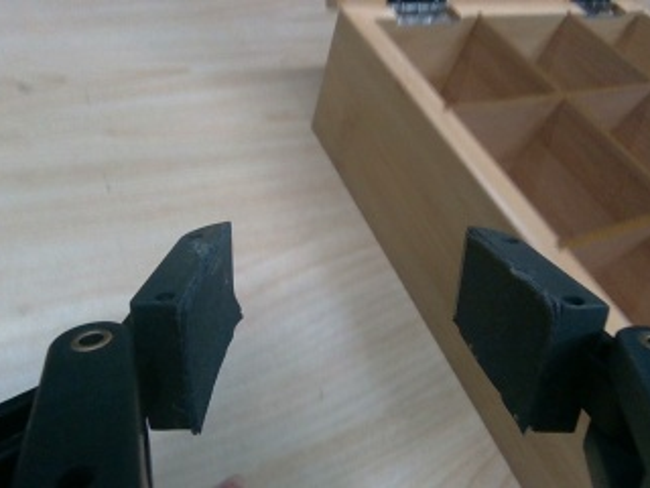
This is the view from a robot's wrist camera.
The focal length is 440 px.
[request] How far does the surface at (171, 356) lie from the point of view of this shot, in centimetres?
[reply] 7.3 centimetres
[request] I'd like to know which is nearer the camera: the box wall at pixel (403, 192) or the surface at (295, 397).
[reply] The surface at (295, 397)
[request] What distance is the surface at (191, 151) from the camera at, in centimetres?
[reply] 23.5 centimetres
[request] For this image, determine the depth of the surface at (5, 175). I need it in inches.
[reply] 7.9 inches
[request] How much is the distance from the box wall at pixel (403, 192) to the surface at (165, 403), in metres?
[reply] 0.146 metres
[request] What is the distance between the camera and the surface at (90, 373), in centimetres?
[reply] 5.9 centimetres
